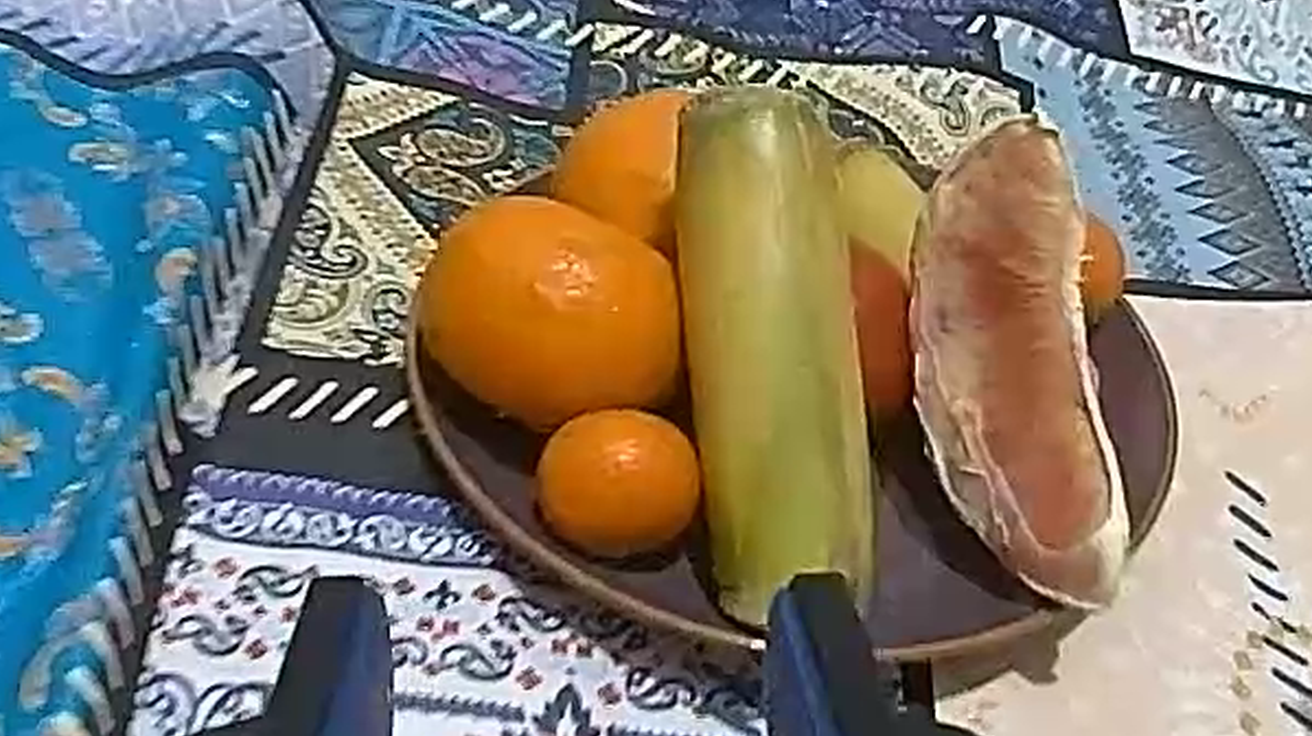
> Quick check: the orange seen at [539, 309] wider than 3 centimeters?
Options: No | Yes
Yes
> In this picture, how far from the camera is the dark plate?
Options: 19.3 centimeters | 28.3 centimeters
28.3 centimeters
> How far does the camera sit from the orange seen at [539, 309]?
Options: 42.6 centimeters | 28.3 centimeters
28.3 centimeters
